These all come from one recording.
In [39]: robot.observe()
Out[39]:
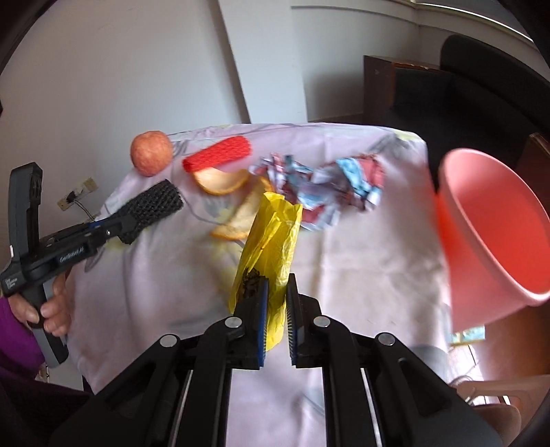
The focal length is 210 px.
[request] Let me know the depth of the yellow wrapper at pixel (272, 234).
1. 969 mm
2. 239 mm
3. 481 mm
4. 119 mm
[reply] 4. 119 mm
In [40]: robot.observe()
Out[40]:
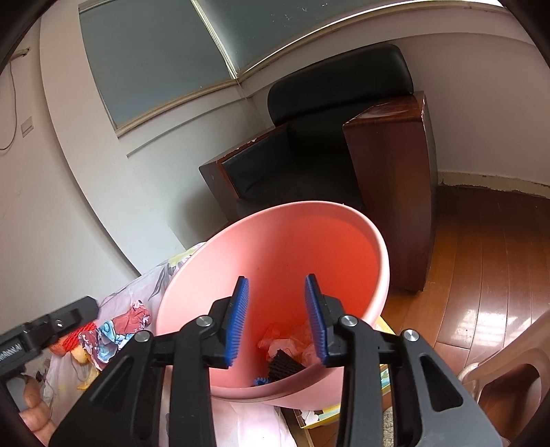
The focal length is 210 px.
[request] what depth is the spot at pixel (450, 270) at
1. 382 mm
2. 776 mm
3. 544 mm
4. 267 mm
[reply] 3. 544 mm
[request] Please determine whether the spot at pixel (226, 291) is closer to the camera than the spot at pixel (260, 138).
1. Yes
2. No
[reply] 1. Yes
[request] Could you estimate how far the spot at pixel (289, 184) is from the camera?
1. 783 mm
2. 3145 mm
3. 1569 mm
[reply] 1. 783 mm
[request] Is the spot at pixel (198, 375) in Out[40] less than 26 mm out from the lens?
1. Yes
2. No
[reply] 2. No
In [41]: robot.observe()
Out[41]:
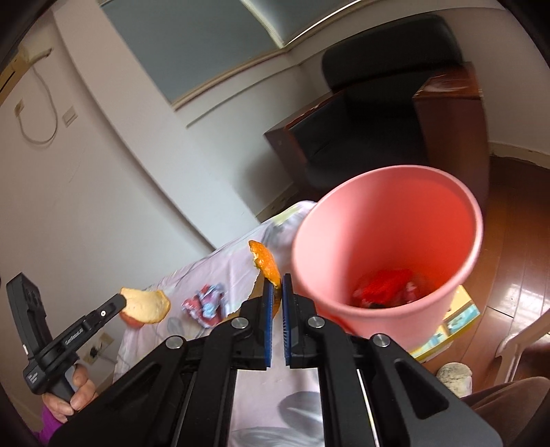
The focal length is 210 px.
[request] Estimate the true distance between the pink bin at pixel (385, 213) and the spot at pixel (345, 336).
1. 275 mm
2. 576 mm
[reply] 1. 275 mm
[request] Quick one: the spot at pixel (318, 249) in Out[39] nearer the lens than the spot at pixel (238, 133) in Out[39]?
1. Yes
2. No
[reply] 1. Yes
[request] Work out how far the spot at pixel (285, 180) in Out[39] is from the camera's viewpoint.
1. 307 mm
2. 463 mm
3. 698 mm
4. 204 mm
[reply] 4. 204 mm
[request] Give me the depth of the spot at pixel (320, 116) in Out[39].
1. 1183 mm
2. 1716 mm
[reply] 1. 1183 mm
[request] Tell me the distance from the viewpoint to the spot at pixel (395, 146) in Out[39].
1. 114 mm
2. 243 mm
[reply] 2. 243 mm
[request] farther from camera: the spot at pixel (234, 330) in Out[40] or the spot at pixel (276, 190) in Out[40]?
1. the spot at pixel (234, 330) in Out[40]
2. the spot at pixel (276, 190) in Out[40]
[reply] 2. the spot at pixel (276, 190) in Out[40]
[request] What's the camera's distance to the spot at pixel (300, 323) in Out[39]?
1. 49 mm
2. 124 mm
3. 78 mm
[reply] 3. 78 mm
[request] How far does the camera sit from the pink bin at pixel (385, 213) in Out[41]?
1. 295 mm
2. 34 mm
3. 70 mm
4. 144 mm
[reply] 1. 295 mm
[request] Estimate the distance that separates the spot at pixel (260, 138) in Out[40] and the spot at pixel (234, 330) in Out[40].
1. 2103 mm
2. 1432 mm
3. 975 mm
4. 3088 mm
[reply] 3. 975 mm
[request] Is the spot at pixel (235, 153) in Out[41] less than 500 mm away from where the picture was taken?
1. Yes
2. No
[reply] 2. No
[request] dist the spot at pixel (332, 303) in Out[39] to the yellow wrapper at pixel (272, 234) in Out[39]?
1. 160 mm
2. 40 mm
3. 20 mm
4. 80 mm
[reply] 4. 80 mm
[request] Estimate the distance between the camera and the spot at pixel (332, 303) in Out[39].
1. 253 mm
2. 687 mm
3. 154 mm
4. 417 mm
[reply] 3. 154 mm
